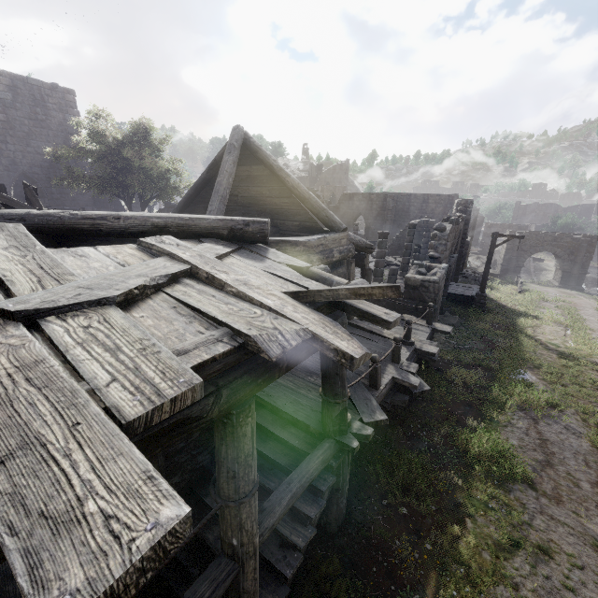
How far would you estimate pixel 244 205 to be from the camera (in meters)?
11.1

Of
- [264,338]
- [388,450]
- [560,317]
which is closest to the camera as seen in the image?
[264,338]

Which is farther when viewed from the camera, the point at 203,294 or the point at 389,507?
the point at 389,507

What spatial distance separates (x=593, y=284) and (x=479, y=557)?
6026cm

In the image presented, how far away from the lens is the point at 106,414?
152 centimetres

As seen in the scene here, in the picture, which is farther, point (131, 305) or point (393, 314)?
point (393, 314)

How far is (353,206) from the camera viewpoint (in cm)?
4294

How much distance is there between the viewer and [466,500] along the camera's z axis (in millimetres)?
6215

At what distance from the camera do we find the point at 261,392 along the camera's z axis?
617cm

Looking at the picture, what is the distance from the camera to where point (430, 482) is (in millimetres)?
6598

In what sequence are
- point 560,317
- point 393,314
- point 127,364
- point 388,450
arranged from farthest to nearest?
point 560,317 → point 388,450 → point 393,314 → point 127,364

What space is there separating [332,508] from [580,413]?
8.75m

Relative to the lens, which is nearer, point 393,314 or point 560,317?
point 393,314

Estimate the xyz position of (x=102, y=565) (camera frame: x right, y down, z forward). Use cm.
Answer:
(-67, 91, 102)

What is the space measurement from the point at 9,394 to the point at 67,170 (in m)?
21.1

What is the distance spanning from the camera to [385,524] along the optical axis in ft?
19.3

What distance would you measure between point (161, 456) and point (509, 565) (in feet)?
20.3

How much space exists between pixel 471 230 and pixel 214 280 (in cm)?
3978

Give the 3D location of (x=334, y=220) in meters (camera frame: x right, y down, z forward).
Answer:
(1.05, -2.38, 9.00)

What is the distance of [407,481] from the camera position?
21.2ft

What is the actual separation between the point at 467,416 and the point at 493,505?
3.09m

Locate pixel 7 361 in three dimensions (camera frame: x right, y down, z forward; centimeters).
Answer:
(-165, 35, 168)

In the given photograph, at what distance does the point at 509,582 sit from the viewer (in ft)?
16.1
